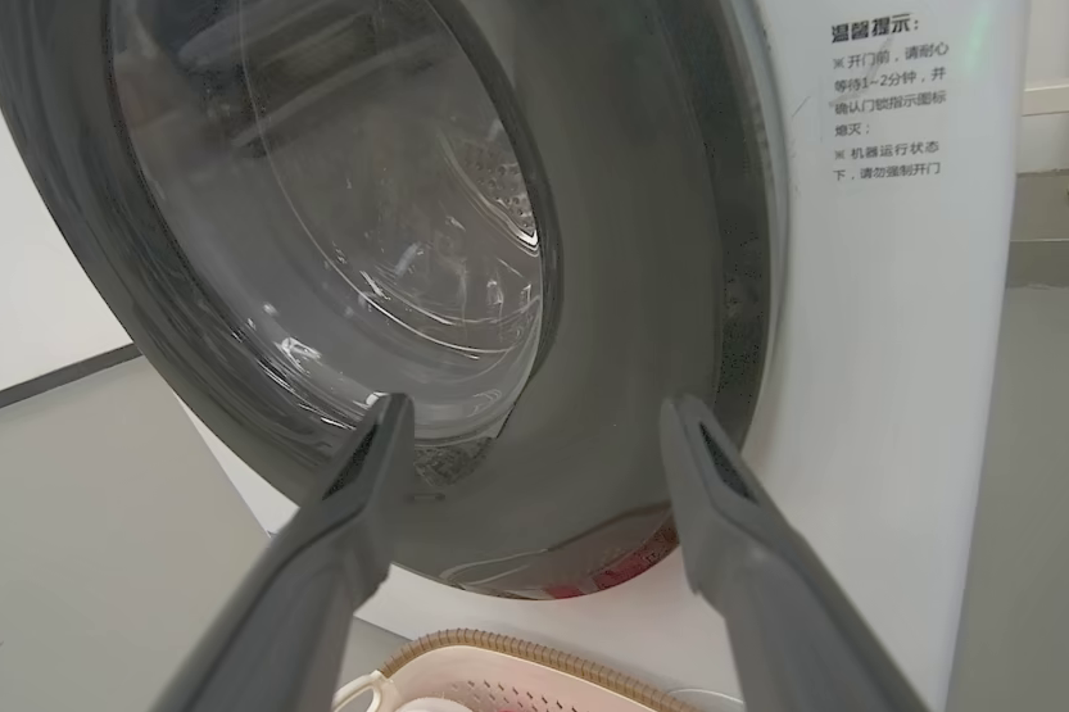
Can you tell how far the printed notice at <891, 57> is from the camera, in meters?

0.181 m

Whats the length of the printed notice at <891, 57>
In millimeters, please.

51 mm

